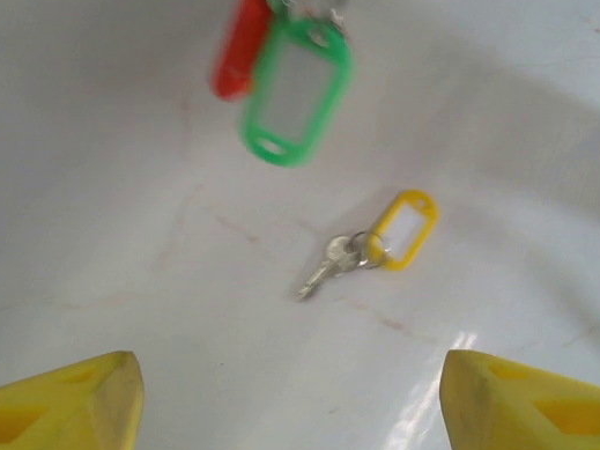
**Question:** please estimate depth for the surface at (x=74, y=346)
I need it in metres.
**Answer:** 0.18 metres

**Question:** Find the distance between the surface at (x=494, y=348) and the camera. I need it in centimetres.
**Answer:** 22 centimetres

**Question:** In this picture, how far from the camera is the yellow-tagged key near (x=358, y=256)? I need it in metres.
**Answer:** 0.21 metres

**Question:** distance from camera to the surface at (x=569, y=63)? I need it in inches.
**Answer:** 11 inches

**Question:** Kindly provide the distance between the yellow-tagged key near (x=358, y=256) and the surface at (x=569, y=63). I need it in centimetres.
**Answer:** 19 centimetres

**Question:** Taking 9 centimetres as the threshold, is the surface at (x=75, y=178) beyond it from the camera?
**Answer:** yes

